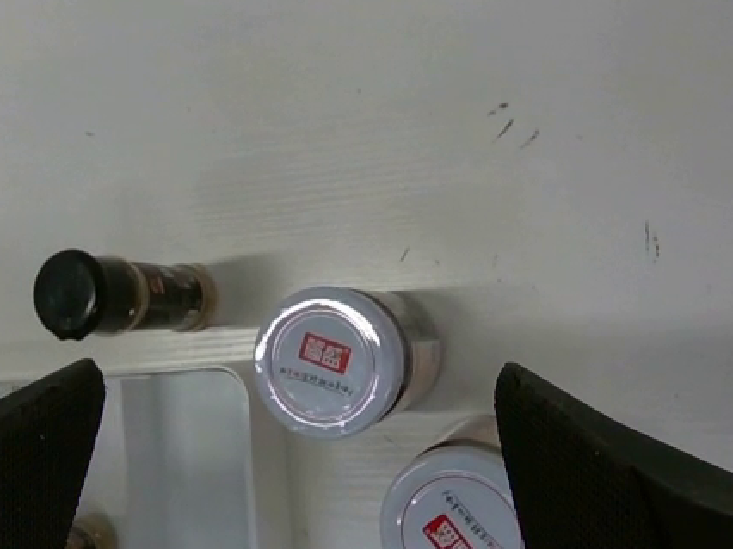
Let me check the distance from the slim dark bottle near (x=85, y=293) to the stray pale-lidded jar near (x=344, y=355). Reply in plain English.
Straight line: 121 mm.
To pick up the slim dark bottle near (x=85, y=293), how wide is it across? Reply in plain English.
That'd be about 34 mm.
